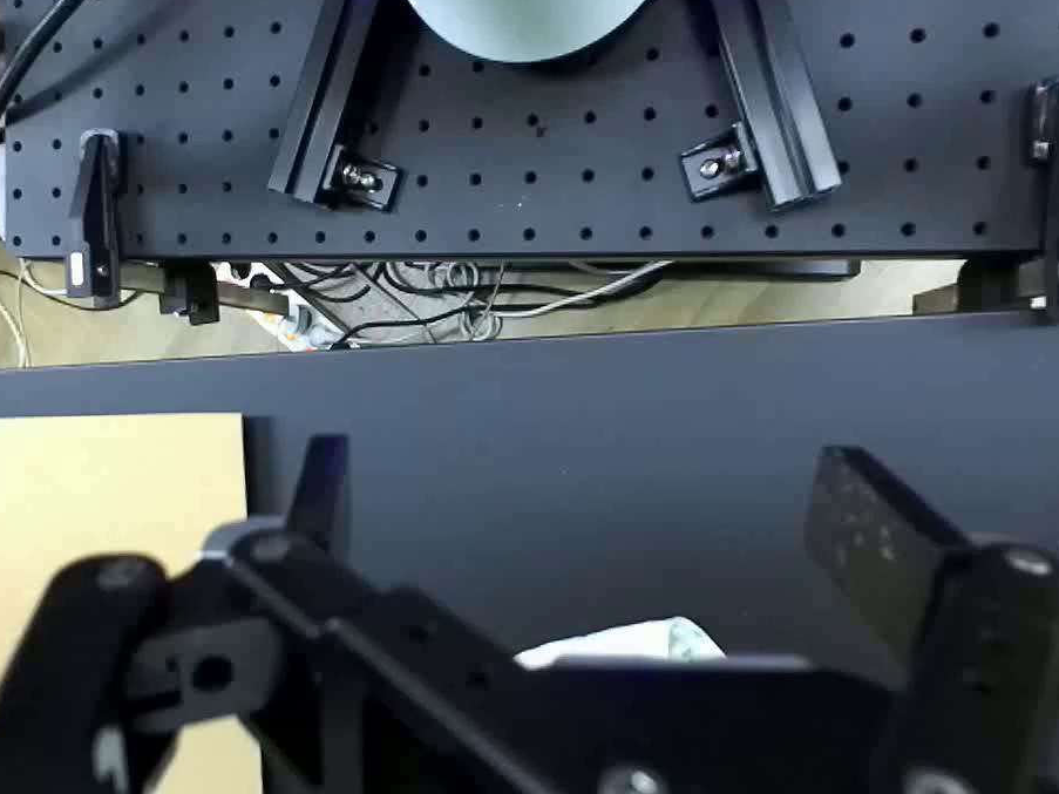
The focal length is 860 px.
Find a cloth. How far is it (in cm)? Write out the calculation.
Pixel: (605, 644)
Edges: (538, 646), (709, 636)
Size in pixels = √((709 − 538)² + (646 − 636)²) = 171 px
Physical size ≈ 9.1 cm
Depth = focal length × physical size / size in pixels = 860 × 9.1 / 171 = 45.8 cm
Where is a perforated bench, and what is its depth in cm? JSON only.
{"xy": [535, 174], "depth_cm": 48.5}
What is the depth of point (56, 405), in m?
0.60
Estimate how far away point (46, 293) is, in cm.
183.1
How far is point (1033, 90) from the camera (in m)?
0.40
